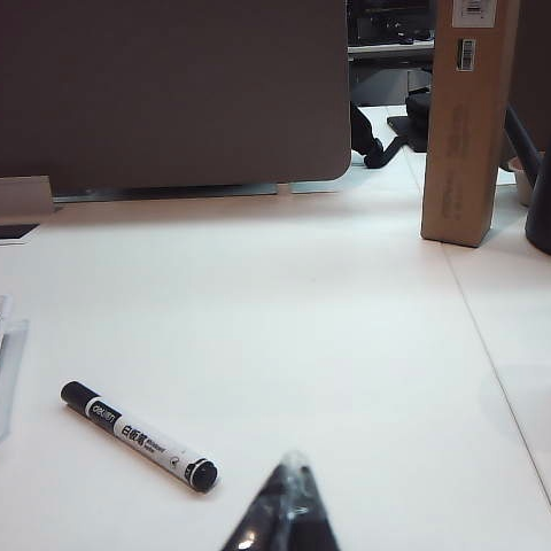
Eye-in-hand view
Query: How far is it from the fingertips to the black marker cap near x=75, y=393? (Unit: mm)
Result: 305
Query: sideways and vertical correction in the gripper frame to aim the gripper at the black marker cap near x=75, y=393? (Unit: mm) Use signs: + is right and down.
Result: -171, 167
